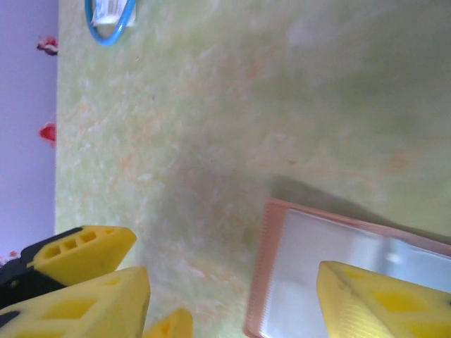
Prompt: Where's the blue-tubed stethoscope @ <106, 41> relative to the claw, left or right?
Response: Left

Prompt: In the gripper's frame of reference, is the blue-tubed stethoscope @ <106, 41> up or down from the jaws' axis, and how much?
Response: Up by 7.5 cm

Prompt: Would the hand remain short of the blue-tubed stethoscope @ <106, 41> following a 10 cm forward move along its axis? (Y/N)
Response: Y

